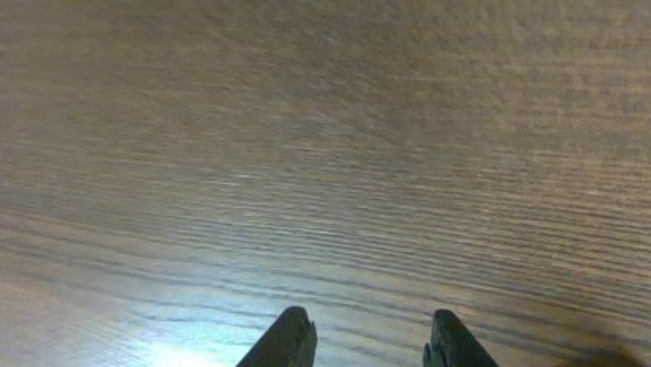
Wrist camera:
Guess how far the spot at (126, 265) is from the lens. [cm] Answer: About 23.8 centimeters.
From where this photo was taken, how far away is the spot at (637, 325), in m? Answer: About 0.138 meters.
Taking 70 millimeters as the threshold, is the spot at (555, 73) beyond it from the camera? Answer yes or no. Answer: Yes.
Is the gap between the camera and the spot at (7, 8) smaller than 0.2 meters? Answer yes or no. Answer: No.
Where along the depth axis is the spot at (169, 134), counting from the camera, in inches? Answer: About 8.8 inches.
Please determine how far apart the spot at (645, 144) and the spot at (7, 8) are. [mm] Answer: About 311 millimeters.
